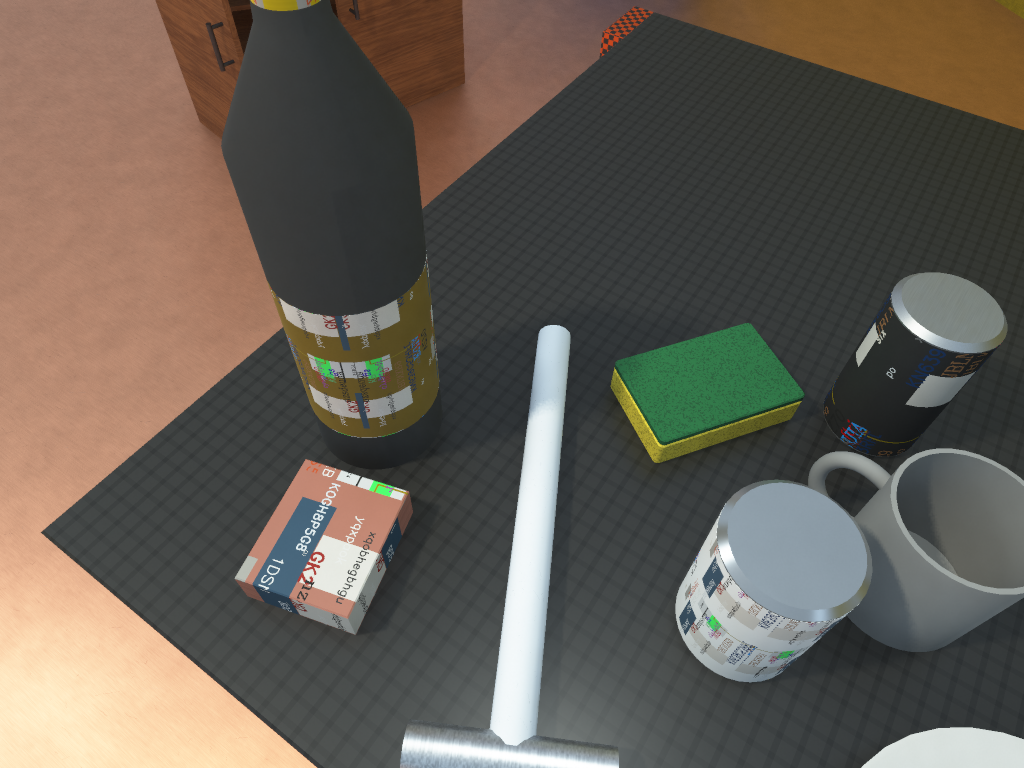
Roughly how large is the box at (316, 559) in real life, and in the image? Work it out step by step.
Real size ≈ 8.8 cm
Edges: (292, 611), (356, 475)
Size in the image = √((356 - 292)² + (611 - 475)²) = 150 px
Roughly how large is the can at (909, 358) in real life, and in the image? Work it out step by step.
Real size ≈ 13.0 cm
Edges: (840, 438), (974, 284)
Size in the image = √((974 - 840)² + (438 - 284)²) = 204 px
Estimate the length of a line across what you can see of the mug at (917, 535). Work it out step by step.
Real size ≈ 11.7 cm
Edges: (915, 454), (920, 651)
Size in the image = √((920 - 915)² + (651 - 454)²) = 197 px
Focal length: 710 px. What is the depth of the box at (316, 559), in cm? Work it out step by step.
Depth = focal length · real size / size in the image = 710 · 8.8 / 150 = 41.7 cm
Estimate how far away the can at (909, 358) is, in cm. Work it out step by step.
Depth = focal length · real size / size in the image = 710 · 13.0 / 204 = 45.2 cm
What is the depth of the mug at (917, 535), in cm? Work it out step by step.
Depth = focal length · real size / size in the image = 710 · 11.7 / 197 = 42.2 cm
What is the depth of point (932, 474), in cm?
41.7
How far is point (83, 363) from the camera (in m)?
1.451
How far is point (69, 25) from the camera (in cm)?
227.6
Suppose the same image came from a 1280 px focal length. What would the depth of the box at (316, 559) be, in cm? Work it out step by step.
Depth = focal length · real size / size in the image = 1280 · 8.8 / 150 = 75.1 cm
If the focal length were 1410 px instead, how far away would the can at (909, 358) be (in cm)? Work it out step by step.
Depth = focal length · real size / size in the image = 1410 · 13.0 / 204 = 89.9 cm
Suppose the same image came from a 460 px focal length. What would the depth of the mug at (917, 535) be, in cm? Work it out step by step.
Depth = focal length · real size / size in the image = 460 · 11.7 / 197 = 27.3 cm
